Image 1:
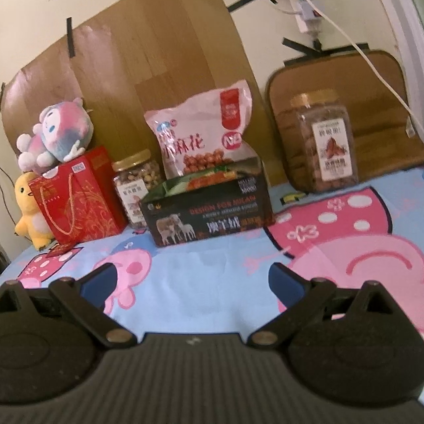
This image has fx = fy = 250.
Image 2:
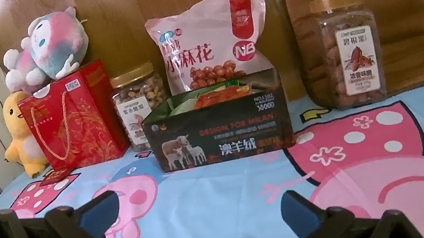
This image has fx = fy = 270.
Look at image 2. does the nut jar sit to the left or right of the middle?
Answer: right
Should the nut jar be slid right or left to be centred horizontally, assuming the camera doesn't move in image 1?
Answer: right
